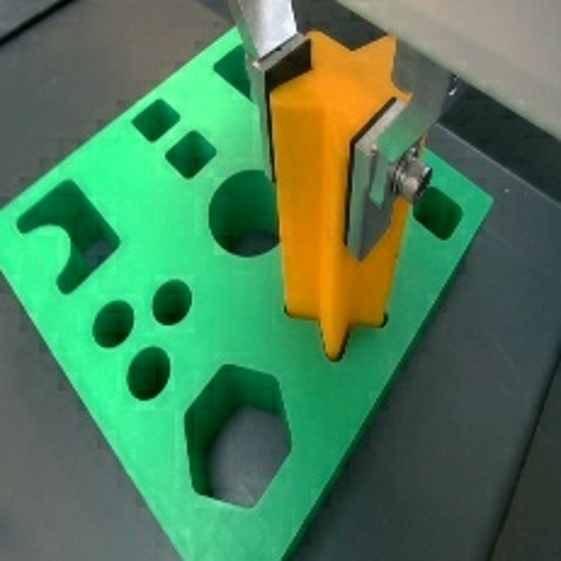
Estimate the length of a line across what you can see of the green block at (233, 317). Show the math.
True size ≈ 23.6 cm
Edge pixels: (28, 191), (376, 404)
Size in pixels = sqrt((376 - 28)^2 + (404 - 191)^2) = 408 px
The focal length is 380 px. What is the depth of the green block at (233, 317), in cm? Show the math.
Distance = focal length * true size / size in pixels = 380 * 23.6 / 408 = 22.0 cm
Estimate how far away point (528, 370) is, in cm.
24.9
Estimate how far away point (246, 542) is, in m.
0.16
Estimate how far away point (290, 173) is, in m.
0.14
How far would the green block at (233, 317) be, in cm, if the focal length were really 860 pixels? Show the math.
Distance = focal length * true size / size in pixels = 860 * 23.6 / 408 = 49.7 cm
